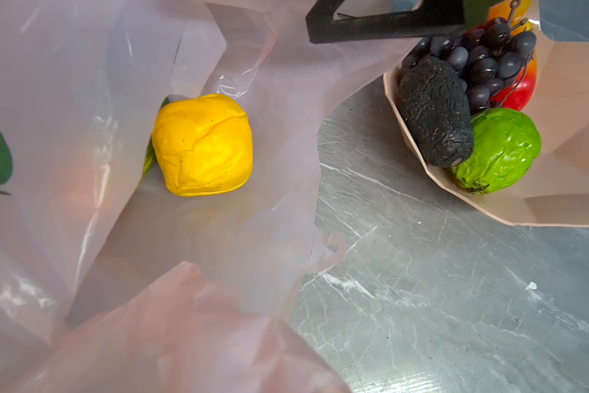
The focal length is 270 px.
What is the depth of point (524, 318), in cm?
26.4
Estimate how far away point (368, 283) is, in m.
0.247
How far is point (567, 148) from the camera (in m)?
0.284
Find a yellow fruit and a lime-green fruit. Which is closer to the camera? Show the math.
Yellow fruit: at (202, 132), depth ≈ 19.3 cm
Lime-green fruit: at (507, 137), depth ≈ 22.9 cm
Compare the depths: 19.3 < 22.9
Closer: yellow fruit
